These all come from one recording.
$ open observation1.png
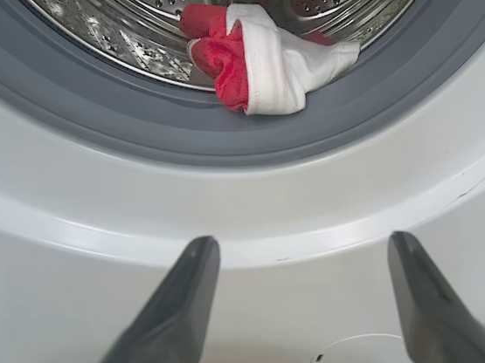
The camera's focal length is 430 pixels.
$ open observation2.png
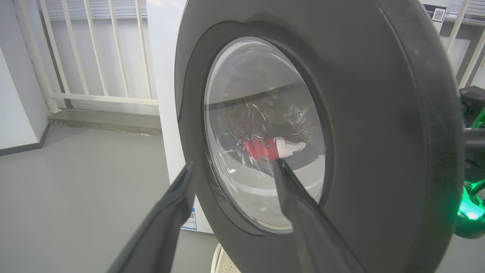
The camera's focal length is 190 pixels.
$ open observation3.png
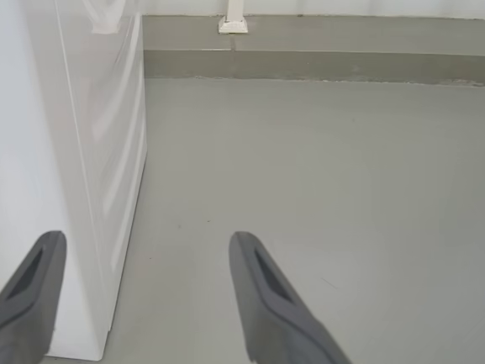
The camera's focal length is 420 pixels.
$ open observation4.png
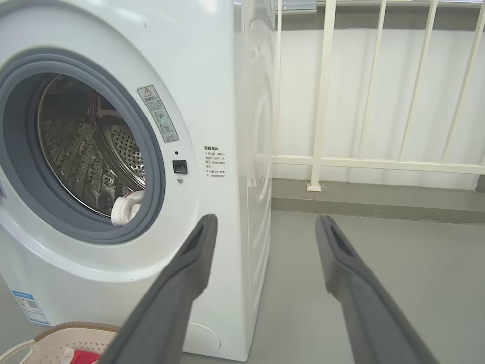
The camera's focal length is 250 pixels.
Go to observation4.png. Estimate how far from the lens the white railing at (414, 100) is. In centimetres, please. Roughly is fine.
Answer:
About 107 centimetres.
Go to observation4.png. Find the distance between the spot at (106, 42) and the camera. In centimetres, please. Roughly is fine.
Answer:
About 35 centimetres.
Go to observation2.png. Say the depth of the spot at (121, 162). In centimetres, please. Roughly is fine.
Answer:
About 110 centimetres.
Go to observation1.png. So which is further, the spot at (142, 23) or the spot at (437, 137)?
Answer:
The spot at (142, 23).
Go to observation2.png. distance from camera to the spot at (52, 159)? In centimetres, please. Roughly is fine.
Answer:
About 109 centimetres.
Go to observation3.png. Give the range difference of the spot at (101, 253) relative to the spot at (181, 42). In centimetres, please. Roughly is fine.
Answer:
About -66 centimetres.
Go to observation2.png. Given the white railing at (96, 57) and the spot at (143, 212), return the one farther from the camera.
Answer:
The white railing at (96, 57).
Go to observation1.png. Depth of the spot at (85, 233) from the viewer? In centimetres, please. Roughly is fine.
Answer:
About 31 centimetres.
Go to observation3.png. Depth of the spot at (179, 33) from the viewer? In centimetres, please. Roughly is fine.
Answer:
About 111 centimetres.
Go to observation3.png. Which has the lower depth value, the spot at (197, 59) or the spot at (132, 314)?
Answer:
The spot at (132, 314).
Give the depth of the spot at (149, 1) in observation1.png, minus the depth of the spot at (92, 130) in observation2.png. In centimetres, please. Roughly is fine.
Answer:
-92 centimetres.
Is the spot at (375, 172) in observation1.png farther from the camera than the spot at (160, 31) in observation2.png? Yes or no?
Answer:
No.
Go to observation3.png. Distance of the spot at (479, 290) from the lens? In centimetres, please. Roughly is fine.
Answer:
About 64 centimetres.
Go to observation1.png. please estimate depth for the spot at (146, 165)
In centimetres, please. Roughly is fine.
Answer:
About 28 centimetres.
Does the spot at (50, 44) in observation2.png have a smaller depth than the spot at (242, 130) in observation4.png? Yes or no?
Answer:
No.
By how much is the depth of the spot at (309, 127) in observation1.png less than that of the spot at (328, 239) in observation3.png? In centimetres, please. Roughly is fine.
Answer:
42 centimetres.
